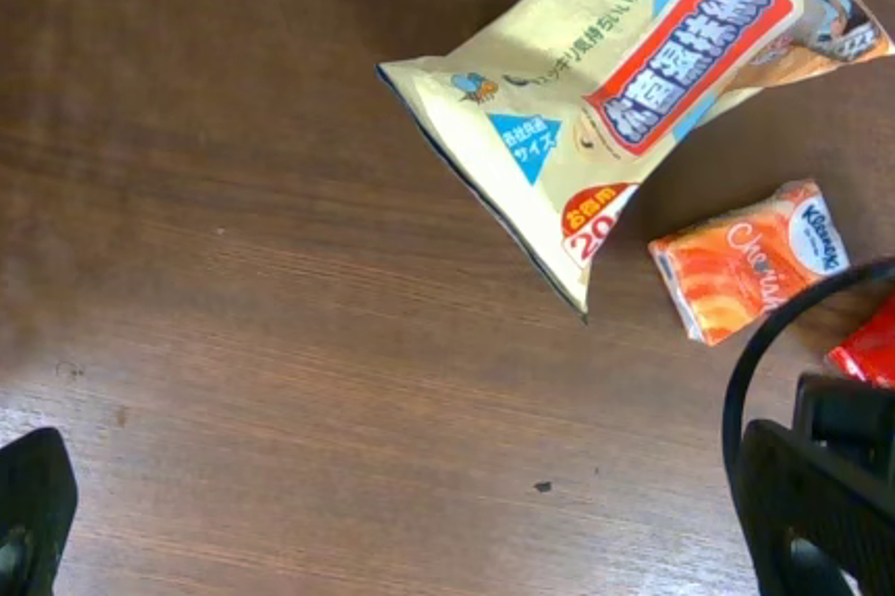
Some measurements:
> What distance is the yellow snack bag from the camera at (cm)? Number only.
28.6
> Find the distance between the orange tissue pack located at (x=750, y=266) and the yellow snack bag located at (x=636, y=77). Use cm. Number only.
9.9
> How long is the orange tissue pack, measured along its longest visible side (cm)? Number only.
7.6
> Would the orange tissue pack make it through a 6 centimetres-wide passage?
Yep
